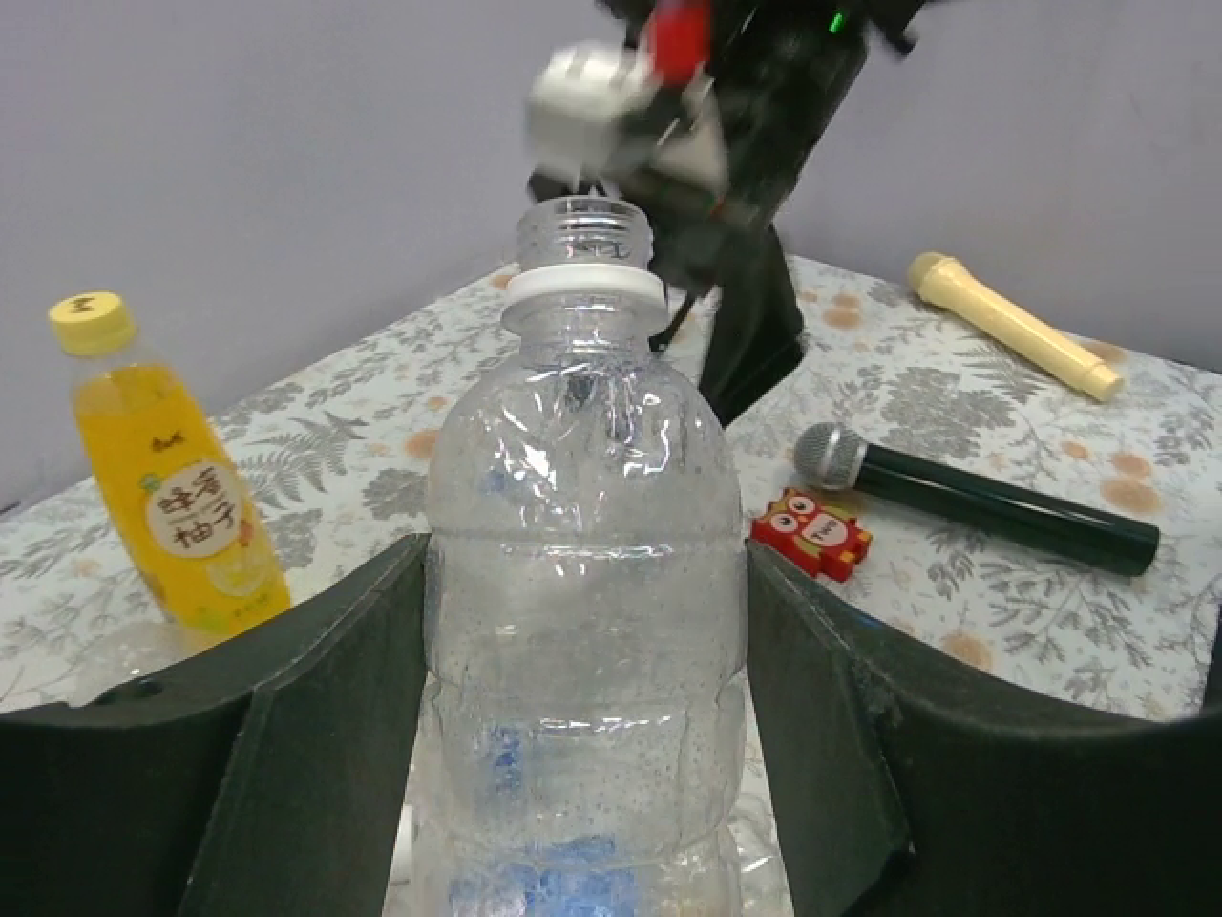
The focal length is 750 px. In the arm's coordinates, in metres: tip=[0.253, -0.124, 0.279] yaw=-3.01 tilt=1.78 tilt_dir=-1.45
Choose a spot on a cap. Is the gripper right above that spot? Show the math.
Cap: pixel (90, 323)
Spot straight below the gripper: (589, 556)
Offset right in the picture ~ -0.221 m
Offset up in the picture ~ 0.184 m
Picture right, in the arm's axes = (cos(yaw), sin(yaw)) = (cos(-3.01), sin(-3.01)) = (-0.991, -0.131)
Picture up, in the arm's axes = (-sin(yaw), cos(yaw)) = (0.131, -0.991)
Move = offset right * picture right + offset up * picture up = -0.221 * (-0.991, -0.131) + 0.184 * (0.131, -0.991) = (0.243, -0.153) m
Goal = tip + move = (0.253, -0.124) + (0.243, -0.153) = (0.496, -0.277) m
Length of the move = sqrt(0.243**2 + (-0.153)**2) = 0.287 m
Lined up (within 0.02 m)? 0.287 >= 0.02, so no
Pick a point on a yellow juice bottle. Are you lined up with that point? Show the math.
Yellow juice bottle: pixel (184, 514)
Spot straight below the gripper: (589, 556)
Offset right in the picture ~ -0.212 m
Offset up in the picture ~ 0.172 m
Picture right, in the arm's axes = (cos(yaw), sin(yaw)) = (cos(-3.01), sin(-3.01)) = (-0.991, -0.131)
Picture up, in the arm's axes = (-sin(yaw), cos(yaw)) = (0.131, -0.991)
Move = offset right * picture right + offset up * picture up = -0.212 * (-0.991, -0.131) + 0.172 * (0.131, -0.991) = (0.233, -0.143) m
Goal = tip + move = (0.253, -0.124) + (0.233, -0.143) = (0.486, -0.267) m
Length of the move = sqrt(0.233**2 + (-0.143)**2) = 0.273 m
Lined up (within 0.02 m)? 0.273 >= 0.02, so no
